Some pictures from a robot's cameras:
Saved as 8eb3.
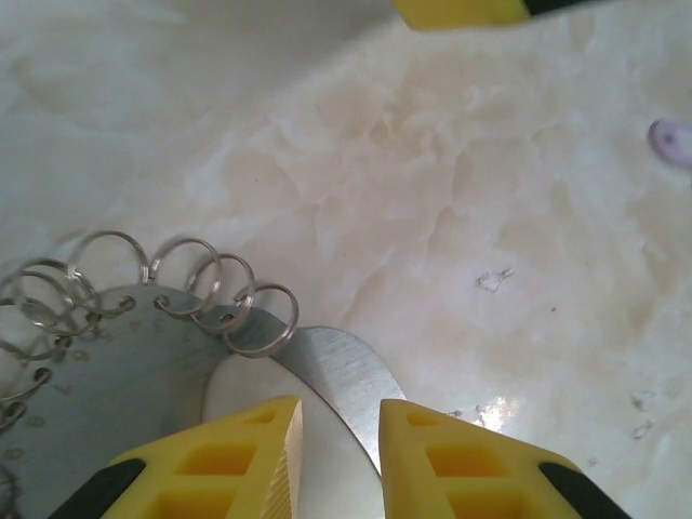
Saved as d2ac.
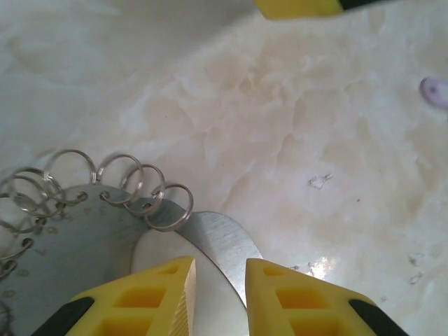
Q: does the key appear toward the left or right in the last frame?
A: right
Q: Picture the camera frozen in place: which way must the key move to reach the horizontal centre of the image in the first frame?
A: left
